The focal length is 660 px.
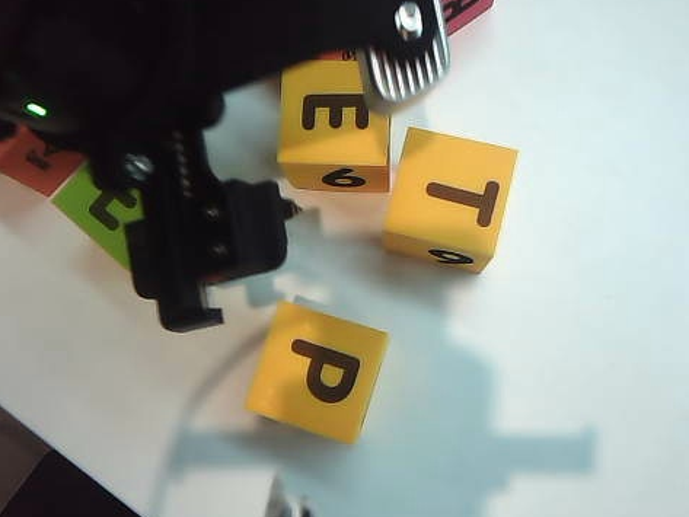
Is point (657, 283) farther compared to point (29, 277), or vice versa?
point (29, 277)

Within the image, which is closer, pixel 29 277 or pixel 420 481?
pixel 420 481

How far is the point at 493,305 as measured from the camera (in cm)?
33.5

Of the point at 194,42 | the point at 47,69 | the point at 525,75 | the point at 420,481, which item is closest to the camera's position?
the point at 47,69

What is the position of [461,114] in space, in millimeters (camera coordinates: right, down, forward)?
(62, -77, 354)

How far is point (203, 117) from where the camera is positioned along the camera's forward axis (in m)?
0.201

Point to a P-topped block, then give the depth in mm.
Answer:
(315, 373), 286 mm

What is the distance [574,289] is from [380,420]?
11.8cm

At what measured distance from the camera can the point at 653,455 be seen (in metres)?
0.316

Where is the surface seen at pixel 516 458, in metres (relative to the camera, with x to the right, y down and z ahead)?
(0.084, 0.097, 0.320)

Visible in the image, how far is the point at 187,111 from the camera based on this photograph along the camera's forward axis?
0.193 meters

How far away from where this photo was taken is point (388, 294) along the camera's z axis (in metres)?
0.340

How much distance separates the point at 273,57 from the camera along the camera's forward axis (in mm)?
179

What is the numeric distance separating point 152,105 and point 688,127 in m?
0.281

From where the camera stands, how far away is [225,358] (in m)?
0.340

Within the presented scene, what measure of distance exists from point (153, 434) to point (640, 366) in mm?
244

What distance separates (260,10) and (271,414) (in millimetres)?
171

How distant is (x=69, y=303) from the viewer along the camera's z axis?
35.2 centimetres
